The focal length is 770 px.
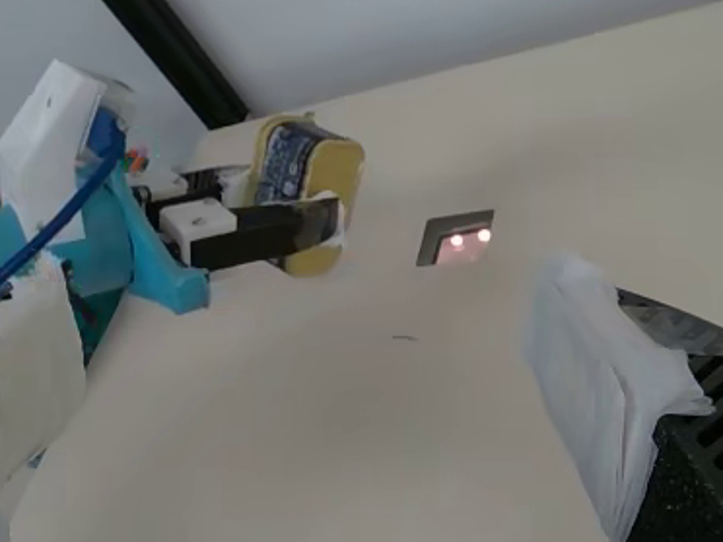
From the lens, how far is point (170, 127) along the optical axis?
1014 mm

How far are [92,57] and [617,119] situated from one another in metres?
0.641

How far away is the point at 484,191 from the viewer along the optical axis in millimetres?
655

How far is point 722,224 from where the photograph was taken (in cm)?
52.5

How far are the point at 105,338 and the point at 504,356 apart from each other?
446 millimetres

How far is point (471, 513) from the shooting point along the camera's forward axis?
1.582 ft

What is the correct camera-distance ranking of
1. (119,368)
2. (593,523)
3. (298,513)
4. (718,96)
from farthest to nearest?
(119,368) → (718,96) → (298,513) → (593,523)

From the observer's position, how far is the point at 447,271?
0.620 m

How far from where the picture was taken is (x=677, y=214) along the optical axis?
54.7cm

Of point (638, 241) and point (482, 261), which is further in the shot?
point (482, 261)

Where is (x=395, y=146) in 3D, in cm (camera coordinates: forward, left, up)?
(74.9, -3.3, 12.0)

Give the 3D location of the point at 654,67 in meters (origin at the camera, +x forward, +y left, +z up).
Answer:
(0.646, -0.243, 0.169)

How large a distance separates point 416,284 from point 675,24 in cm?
31.8

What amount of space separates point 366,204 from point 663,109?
26.5cm

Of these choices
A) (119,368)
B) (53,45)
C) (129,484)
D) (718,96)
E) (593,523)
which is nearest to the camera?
(593,523)

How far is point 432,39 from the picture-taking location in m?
0.798

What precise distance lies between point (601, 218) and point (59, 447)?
536mm

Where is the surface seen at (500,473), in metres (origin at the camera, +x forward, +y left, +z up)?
(0.490, -0.090, -0.131)

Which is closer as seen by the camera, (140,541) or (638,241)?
(638,241)

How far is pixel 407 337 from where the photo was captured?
597mm

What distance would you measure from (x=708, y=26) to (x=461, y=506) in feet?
1.469

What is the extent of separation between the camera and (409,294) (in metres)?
0.623

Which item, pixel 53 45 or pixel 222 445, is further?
pixel 53 45
